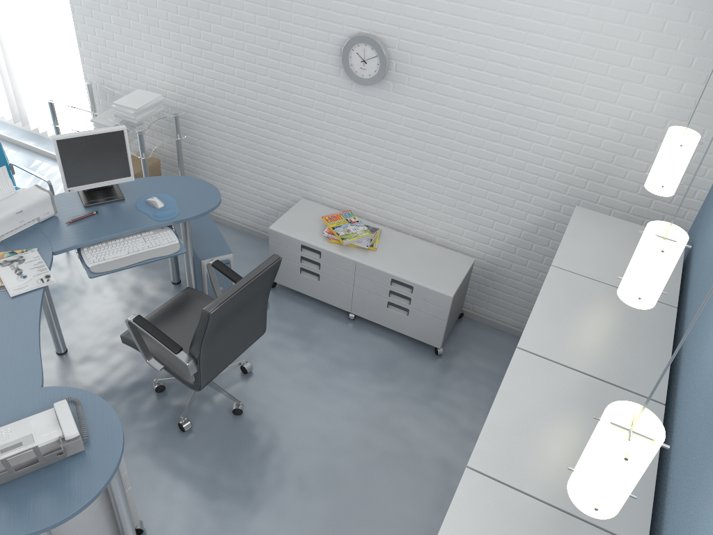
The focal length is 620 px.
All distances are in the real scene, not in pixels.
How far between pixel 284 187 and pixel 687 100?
8.13ft

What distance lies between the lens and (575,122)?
10.3ft

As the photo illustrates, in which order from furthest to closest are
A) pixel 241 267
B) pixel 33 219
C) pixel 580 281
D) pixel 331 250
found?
pixel 241 267, pixel 331 250, pixel 33 219, pixel 580 281

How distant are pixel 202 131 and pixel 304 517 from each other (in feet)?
8.86

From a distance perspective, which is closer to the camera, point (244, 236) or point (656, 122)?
point (656, 122)

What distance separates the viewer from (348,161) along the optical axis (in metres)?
3.90

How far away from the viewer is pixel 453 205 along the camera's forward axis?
3717mm

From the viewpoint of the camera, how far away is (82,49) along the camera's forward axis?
4.43 meters

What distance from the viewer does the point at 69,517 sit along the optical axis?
2.03 m

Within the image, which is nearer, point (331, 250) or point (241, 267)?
point (331, 250)

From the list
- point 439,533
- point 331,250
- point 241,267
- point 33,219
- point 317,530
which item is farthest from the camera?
point 241,267

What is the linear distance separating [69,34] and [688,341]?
451 centimetres

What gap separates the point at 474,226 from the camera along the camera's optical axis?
3.73 m

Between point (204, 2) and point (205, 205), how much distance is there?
1.28 meters

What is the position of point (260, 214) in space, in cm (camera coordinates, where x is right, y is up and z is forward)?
(-70, 38, 450)

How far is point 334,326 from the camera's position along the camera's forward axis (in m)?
3.92

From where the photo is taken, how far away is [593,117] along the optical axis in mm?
3078

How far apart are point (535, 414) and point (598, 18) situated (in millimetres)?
1893

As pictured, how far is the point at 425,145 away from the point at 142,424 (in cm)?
219

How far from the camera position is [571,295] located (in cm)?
252

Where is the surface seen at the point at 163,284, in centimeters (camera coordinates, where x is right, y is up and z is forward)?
(-128, -11, 409)

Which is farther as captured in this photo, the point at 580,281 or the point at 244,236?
the point at 244,236

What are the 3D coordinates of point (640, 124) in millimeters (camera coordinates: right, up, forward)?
(1380, 694, 2996)
